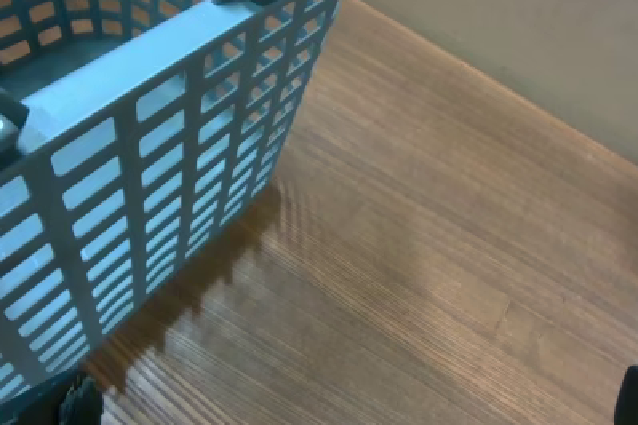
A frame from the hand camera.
gripper pushed 13 cm where it points... still short of the grey basket at <40, 202>?
a) Yes
b) No
b)
Is the grey basket at <40, 202> positioned to the left or right of the gripper in this frame?
a) right
b) left
b)
